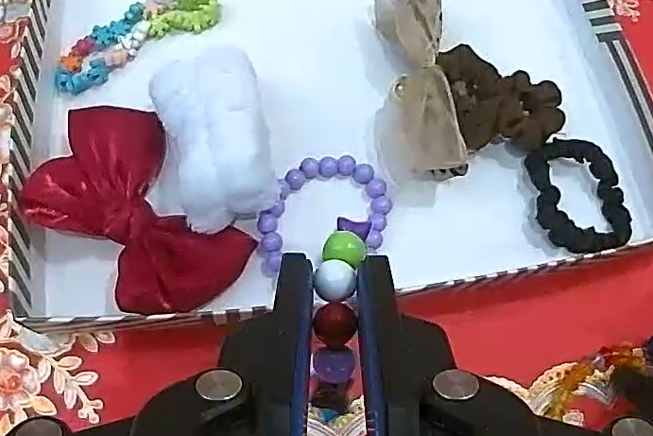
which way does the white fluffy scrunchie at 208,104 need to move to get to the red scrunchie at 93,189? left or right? left
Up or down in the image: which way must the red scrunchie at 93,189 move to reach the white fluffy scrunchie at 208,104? up
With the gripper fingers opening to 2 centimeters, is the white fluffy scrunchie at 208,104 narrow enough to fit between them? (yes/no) no
